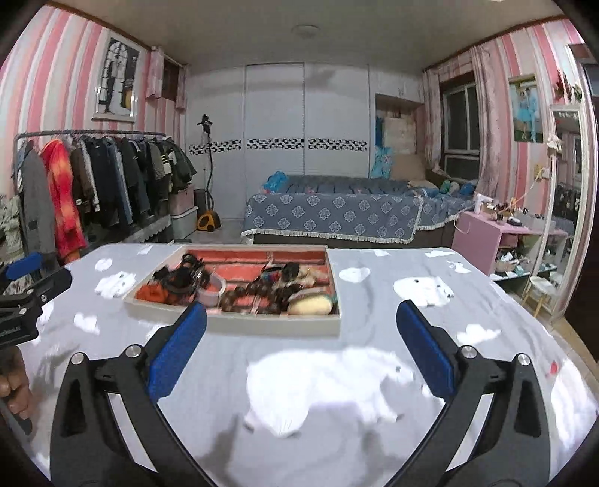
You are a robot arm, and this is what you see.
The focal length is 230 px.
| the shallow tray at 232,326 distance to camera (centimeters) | 27.1 |
